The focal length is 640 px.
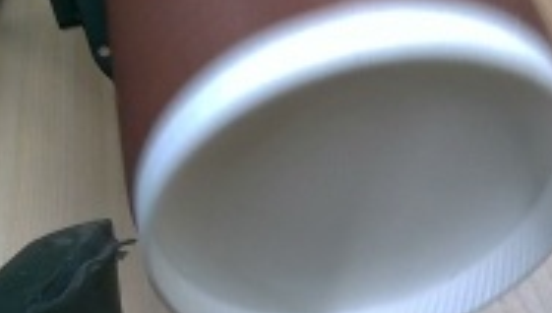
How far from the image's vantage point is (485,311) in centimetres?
20.6

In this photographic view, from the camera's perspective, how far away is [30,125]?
1.018ft

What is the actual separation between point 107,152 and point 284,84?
228 millimetres

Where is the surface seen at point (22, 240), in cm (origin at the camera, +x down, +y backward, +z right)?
(3.5, -26.5, -10.3)

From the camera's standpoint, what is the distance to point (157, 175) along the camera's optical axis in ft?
0.27

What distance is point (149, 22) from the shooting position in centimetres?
8.9

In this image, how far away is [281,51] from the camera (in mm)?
74

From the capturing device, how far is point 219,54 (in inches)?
3.07

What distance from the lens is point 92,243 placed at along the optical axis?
0.09 m

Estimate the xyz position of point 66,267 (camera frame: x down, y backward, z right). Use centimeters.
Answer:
(1.4, -8.0, -2.6)

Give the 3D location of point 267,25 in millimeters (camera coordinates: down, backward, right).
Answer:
(-15, -76, -1)

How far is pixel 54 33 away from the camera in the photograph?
0.35 m

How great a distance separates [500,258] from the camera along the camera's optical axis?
4.02 inches
